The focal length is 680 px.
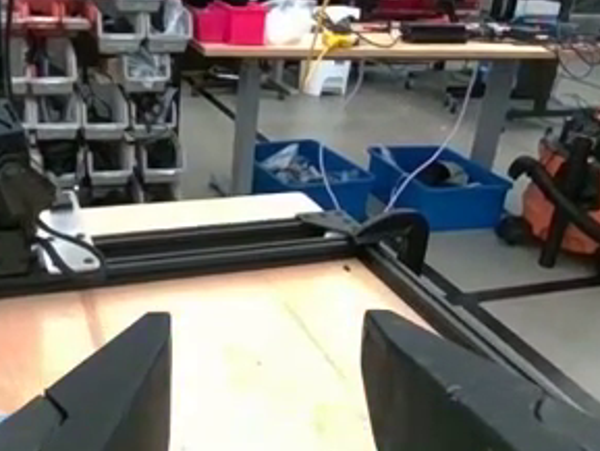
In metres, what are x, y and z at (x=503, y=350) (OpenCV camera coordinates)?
(0.164, 0.102, 0.579)

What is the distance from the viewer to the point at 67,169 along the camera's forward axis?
2.180 meters

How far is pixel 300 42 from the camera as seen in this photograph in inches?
91.87

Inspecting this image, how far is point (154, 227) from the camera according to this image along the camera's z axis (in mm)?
743

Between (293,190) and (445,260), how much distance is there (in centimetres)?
64.3

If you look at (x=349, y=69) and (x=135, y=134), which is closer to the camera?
(x=135, y=134)

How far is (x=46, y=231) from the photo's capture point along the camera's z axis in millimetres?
629

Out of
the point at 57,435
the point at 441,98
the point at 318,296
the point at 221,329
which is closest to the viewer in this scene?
the point at 57,435

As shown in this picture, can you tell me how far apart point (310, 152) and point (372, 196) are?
0.341 meters

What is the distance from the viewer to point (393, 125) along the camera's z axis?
3.996 meters

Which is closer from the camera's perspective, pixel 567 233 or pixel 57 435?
pixel 57 435

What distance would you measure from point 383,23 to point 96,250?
92.63 inches

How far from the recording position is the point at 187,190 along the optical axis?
296.6 cm

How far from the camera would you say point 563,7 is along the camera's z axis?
13.519 feet

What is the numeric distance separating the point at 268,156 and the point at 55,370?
2553 millimetres

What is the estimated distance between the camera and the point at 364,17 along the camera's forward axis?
9.342ft

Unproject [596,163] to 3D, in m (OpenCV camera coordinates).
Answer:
(1.057, -0.226, 2.592)

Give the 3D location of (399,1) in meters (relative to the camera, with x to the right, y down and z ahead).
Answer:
(0.425, -0.989, 3.029)

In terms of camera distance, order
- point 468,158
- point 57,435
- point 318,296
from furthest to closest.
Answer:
1. point 468,158
2. point 318,296
3. point 57,435

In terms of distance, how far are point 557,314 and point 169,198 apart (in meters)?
1.385

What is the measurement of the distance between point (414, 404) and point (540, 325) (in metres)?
2.375

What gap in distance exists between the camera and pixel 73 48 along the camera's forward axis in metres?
2.074

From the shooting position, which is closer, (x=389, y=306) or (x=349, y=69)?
(x=389, y=306)
